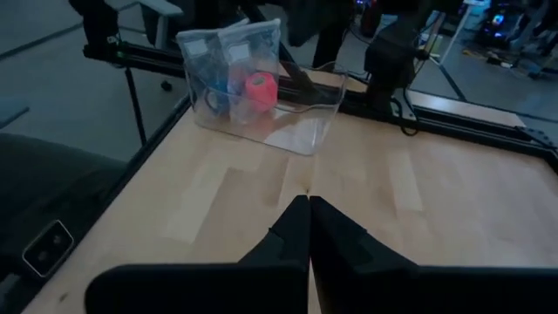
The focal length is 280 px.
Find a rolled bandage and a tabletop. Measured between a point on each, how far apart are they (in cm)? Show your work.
Rolled bandage: pixel (260, 90), depth ≈ 51.0 cm
Tabletop: pixel (418, 201), depth ≈ 44.2 cm
Gap in the image plane ≈ 31.6 cm
Depth gap = 51.0 − 44.2 = 6.8 cm
Total distance = √(gap in the image plane² + depth gap²) = √(31.6² + 6.8²) = 32.3 cm
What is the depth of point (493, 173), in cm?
52.3
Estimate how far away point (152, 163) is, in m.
0.42
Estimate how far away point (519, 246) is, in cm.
40.4
